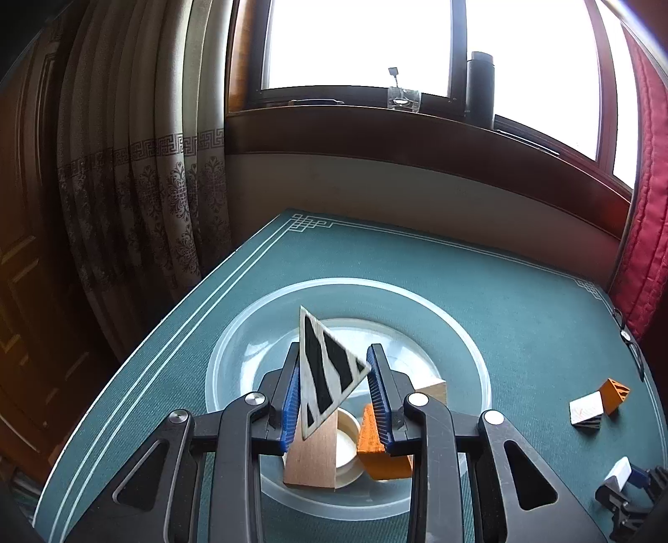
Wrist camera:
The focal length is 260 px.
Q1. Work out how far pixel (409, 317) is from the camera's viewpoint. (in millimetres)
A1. 251 mm

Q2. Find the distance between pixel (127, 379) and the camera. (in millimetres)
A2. 172 mm

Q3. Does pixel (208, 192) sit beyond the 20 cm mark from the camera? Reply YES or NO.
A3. YES

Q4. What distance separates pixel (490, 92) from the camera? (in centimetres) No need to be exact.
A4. 34 cm

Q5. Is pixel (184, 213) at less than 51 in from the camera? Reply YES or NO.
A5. YES

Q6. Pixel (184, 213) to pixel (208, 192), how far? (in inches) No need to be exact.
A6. 3 in

